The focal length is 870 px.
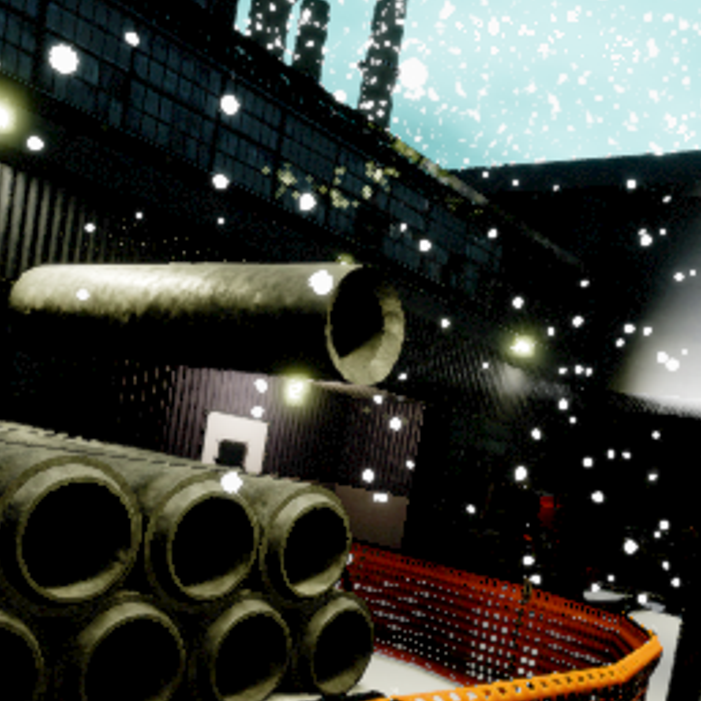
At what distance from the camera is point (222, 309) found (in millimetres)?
8829

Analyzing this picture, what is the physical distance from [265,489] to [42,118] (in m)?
6.60

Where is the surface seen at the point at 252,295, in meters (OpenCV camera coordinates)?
(-0.88, -0.42, 8.60)

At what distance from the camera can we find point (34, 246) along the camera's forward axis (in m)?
11.7

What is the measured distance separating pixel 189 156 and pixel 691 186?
13.5 metres

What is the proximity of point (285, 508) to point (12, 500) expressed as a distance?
2258 mm

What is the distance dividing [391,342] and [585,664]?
3.56 meters

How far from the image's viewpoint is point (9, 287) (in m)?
11.6

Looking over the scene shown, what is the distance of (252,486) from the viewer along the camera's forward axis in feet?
24.3

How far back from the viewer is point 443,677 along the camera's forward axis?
878 centimetres

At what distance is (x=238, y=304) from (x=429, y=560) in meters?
3.29

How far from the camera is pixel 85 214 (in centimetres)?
1224

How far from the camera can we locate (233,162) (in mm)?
14167

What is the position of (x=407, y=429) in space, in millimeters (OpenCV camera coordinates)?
(1202, 1690, 17765)

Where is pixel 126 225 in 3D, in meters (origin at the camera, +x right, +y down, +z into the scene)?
(-2.91, -1.51, 12.67)

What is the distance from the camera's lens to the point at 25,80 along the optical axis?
1186 cm

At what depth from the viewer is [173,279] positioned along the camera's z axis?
9.56 metres
